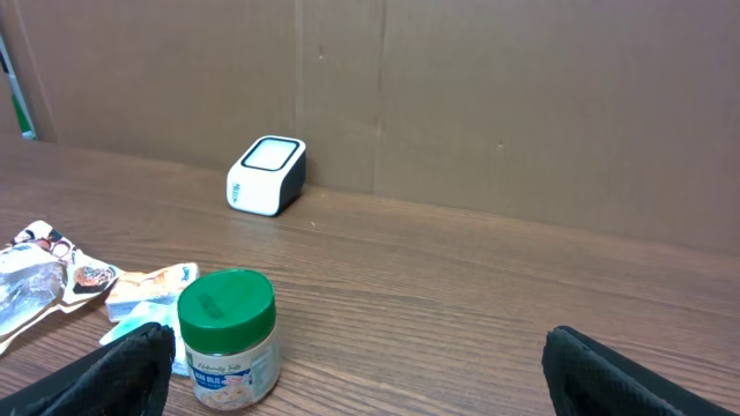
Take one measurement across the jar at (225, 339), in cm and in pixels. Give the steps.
Physical size ≈ 5.8 cm
Edges: (185, 344), (275, 334)
Size in the image = √((275 − 185)² + (344 − 334)²) = 91 px
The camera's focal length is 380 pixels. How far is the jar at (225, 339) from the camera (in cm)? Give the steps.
Distance = focal length × physical size / size in the image = 380 × 5.8 / 91 = 24.2 cm
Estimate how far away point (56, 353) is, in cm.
31.2
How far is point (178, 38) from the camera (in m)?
0.659
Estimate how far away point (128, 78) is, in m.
0.731
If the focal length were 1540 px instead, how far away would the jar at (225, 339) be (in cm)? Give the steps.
Distance = focal length × physical size / size in the image = 1540 × 5.8 / 91 = 98.2 cm
